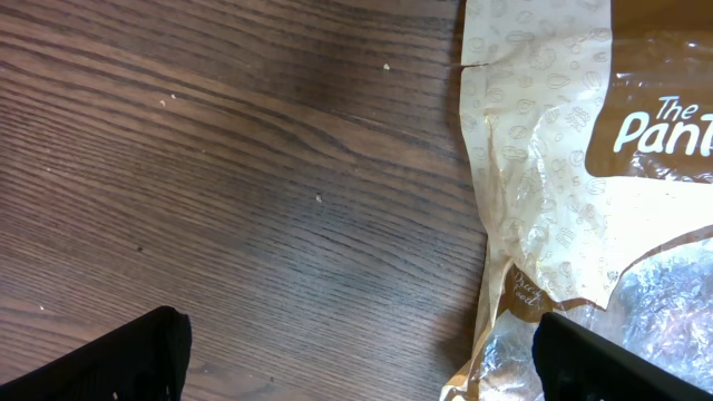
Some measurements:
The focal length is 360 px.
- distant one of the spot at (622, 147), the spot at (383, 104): spot at (383, 104)
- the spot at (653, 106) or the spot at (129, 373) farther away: spot at (653, 106)
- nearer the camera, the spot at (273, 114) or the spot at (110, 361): spot at (110, 361)
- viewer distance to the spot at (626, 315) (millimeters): 131
